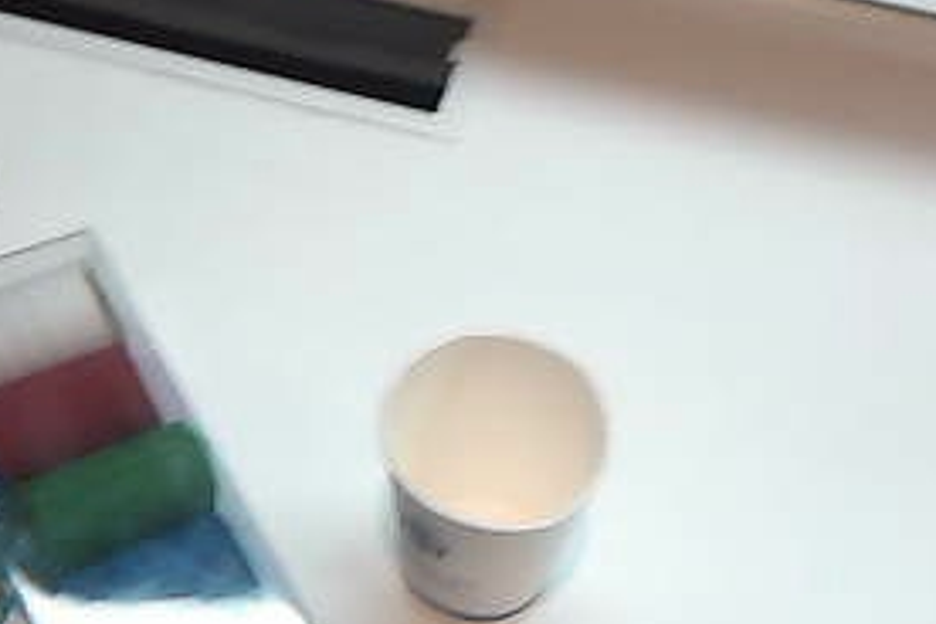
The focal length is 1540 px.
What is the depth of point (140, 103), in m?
0.667
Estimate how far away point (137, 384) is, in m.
0.530
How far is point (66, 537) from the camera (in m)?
0.492
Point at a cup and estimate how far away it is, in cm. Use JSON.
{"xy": [493, 418], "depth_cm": 48.9}
